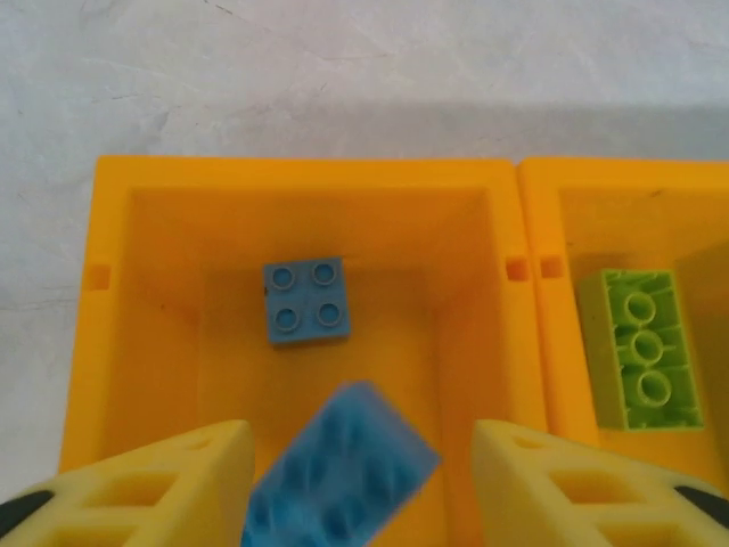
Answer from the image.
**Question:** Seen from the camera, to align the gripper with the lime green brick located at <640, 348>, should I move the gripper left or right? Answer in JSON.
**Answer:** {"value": "right"}

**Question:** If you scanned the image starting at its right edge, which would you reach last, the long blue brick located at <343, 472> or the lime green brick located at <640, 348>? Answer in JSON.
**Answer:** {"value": "the long blue brick"}

